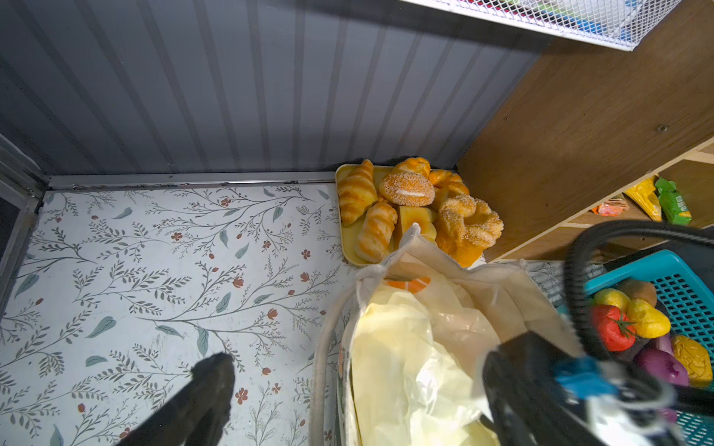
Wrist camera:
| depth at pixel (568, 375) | 13.4 cm |
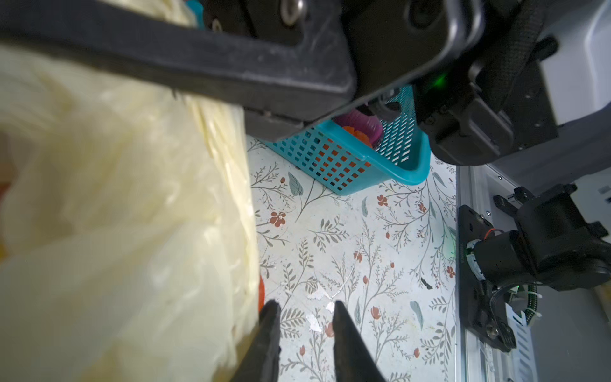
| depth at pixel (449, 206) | 37.5 cm |
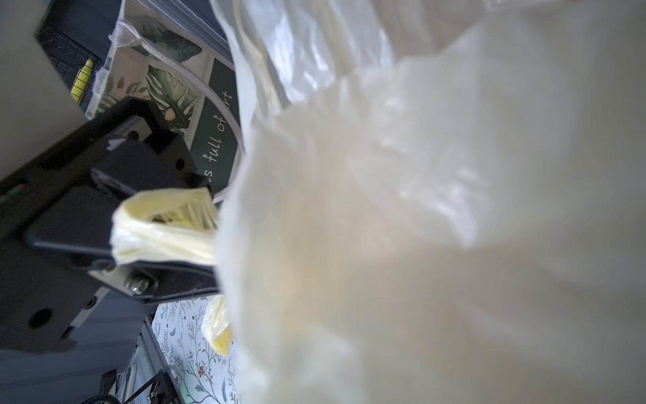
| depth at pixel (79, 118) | 9.5 cm |
